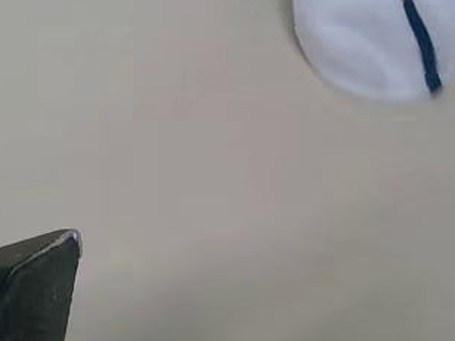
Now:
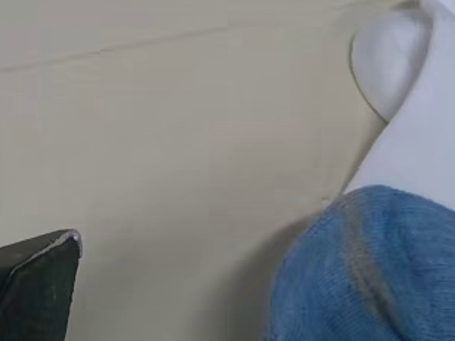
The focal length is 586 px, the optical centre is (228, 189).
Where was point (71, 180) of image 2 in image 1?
out of view
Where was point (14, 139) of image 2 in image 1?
out of view
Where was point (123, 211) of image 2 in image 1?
out of view
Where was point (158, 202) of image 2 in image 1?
out of view
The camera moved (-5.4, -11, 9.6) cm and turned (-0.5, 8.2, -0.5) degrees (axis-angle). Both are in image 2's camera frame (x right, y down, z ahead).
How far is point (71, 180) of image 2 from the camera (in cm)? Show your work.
In image 1: out of view, so can't triangulate
Depth ≈ 14.9 cm
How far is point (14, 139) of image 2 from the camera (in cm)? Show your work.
In image 1: out of view, so can't triangulate
Depth ≈ 15.3 cm
